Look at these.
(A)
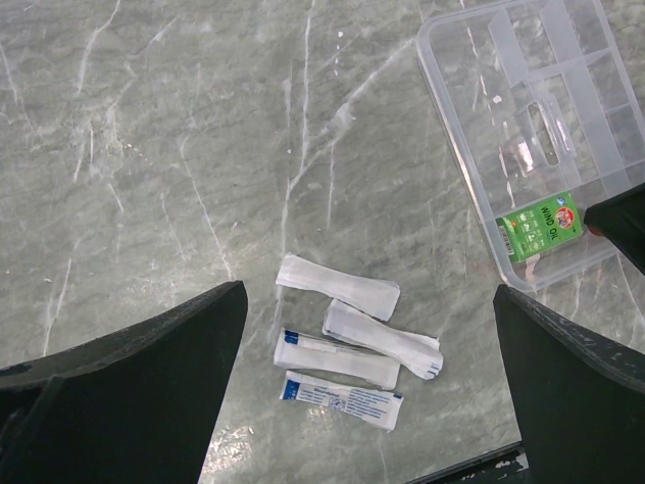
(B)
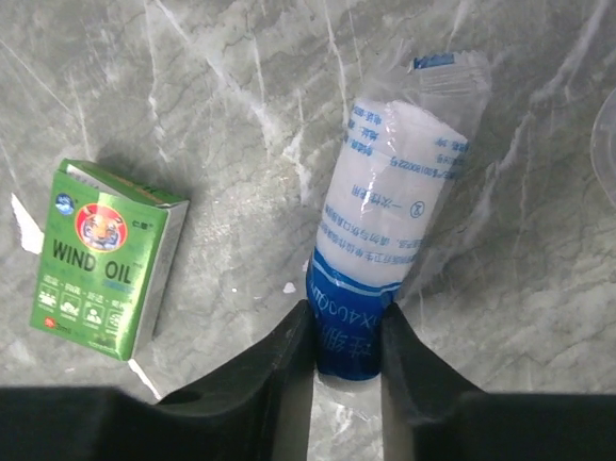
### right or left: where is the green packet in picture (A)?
right

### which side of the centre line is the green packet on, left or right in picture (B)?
left

